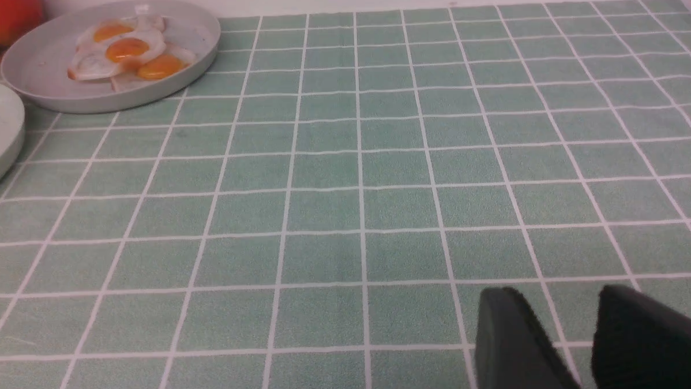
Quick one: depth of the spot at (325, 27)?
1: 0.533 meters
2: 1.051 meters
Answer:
1
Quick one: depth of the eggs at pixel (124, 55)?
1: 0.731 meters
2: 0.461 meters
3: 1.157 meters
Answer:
2
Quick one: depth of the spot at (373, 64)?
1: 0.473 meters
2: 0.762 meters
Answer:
1
